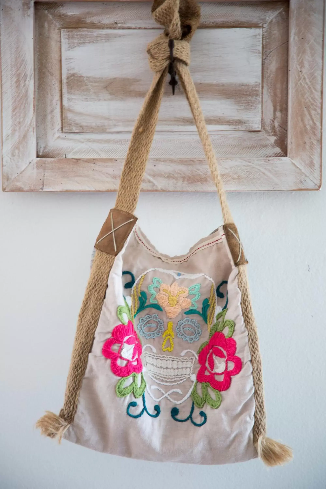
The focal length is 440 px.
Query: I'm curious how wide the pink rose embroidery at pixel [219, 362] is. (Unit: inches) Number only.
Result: 3.2
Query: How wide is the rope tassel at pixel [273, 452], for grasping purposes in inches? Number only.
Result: 1.8
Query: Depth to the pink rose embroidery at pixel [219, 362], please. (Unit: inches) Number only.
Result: 31.8
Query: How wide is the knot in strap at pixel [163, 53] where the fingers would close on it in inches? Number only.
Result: 3.1
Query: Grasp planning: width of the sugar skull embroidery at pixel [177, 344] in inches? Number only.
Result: 10.1
